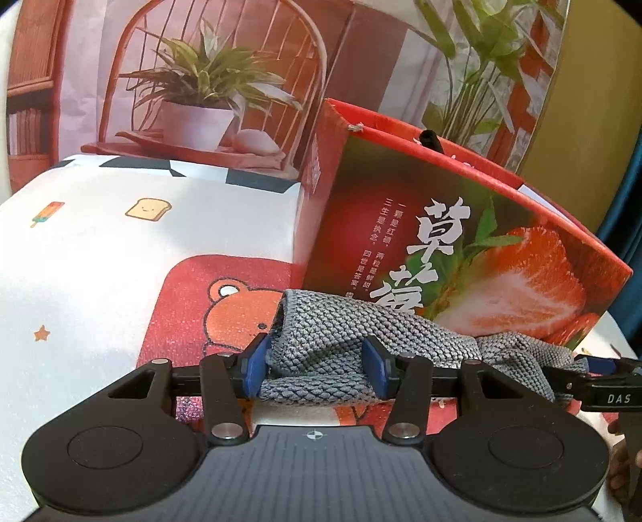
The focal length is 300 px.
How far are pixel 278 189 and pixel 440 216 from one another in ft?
0.928

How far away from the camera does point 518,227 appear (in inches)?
5.68

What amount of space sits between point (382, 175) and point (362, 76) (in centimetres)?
45.7

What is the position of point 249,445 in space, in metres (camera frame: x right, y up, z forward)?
(-0.014, -0.037, 0.055)

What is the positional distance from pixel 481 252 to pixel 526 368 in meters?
0.084

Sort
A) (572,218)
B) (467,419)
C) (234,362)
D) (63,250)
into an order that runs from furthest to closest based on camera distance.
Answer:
(572,218) → (63,250) → (234,362) → (467,419)

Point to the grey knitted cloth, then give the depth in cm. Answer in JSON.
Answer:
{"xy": [341, 333], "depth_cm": 13.6}

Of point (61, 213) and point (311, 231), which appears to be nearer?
point (311, 231)

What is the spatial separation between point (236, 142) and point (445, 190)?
18.85 inches

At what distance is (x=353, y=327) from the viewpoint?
0.139 metres

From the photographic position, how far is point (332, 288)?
168mm

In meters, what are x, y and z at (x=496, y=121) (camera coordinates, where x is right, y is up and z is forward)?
(0.398, 0.331, 0.522)

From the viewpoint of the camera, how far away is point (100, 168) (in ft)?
1.032

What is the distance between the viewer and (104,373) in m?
0.125

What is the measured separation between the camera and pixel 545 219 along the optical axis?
140mm

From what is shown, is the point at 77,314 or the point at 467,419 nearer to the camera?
the point at 467,419

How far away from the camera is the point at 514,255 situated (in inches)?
6.10

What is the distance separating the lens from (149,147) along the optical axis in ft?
1.585
